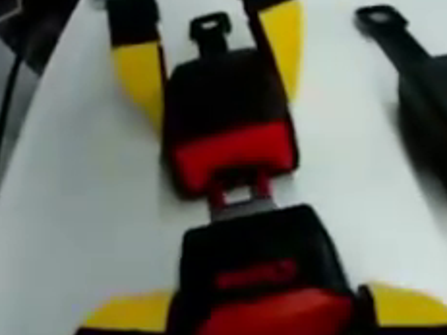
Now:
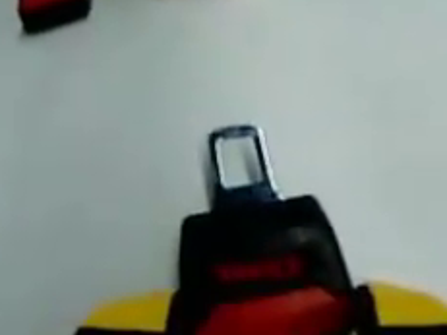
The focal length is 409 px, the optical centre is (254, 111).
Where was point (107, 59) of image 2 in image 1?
out of view
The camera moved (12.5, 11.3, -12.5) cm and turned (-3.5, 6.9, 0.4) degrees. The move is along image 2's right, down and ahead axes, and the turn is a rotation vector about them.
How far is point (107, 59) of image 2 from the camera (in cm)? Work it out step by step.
Same point in image 1: out of view, so can't triangulate
Estimated depth ~ 22.8 cm
